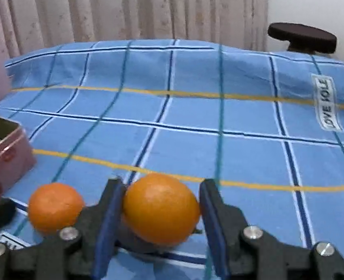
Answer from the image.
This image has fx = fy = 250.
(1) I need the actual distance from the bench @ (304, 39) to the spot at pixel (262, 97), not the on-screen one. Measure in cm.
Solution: 171.6 centimetres.
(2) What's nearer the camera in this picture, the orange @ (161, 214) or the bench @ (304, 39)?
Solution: The orange.
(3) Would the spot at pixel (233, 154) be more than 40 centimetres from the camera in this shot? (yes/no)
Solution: No.
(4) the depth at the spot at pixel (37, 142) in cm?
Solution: 27.7 centimetres.
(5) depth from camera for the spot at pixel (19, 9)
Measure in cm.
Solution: 80.2 centimetres.
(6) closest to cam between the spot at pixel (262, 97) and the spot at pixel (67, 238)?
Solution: The spot at pixel (67, 238).
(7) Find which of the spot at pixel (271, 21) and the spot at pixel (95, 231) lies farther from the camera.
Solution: The spot at pixel (271, 21).
